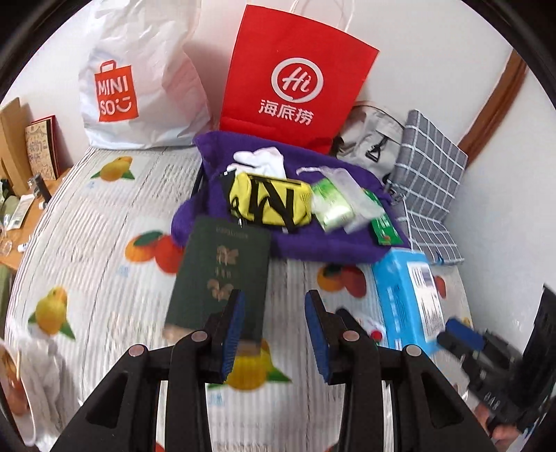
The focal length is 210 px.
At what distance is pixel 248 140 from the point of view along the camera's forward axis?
0.341 m

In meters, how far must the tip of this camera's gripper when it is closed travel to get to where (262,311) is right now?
0.044

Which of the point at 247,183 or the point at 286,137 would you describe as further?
the point at 286,137

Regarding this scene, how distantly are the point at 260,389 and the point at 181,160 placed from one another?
34.7 centimetres

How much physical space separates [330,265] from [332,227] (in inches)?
2.16

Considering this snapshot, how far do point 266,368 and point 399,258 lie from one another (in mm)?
218

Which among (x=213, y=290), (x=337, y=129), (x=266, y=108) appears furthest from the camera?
(x=337, y=129)

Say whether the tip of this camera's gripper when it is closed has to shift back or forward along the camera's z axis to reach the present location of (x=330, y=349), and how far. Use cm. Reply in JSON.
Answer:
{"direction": "back", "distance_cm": 5.9}

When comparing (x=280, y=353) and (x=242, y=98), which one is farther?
(x=242, y=98)

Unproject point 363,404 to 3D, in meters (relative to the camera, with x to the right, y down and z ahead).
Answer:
(0.025, 0.046, 0.043)

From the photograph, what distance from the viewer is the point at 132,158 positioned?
11.22 inches

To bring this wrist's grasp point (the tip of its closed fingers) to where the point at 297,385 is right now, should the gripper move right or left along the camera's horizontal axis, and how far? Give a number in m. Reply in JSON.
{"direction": "right", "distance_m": 0.025}

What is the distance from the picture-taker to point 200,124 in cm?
32.7

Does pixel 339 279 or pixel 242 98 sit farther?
pixel 242 98

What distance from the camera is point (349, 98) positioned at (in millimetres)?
299

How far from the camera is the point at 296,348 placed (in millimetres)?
215

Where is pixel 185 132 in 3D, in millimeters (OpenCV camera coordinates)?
(-151, -185, 306)

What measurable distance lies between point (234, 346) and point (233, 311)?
0.017 metres

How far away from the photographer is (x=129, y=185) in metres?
0.260

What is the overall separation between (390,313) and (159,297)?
0.954 feet

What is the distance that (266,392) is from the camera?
0.179 meters

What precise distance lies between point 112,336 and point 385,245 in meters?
0.376

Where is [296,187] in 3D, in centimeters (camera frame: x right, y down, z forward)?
(3.0, -7.3, 28.4)

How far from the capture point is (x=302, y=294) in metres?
0.254

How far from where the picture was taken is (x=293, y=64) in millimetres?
251

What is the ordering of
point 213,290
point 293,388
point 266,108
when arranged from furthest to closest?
point 266,108 > point 293,388 > point 213,290

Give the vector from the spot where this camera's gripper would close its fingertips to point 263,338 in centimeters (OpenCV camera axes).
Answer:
(-1.2, 6.9, 8.2)
